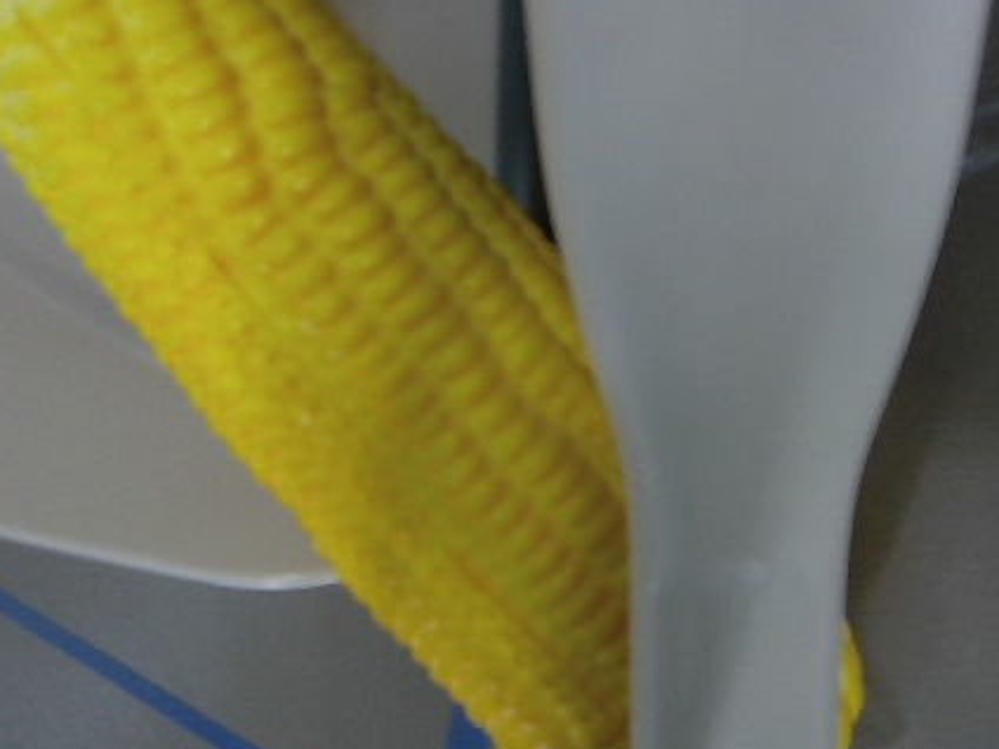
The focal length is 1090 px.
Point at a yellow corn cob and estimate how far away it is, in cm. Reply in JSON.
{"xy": [352, 302], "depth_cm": 12.6}
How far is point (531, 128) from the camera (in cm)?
16.0
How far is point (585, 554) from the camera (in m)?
0.135
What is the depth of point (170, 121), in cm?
12.2
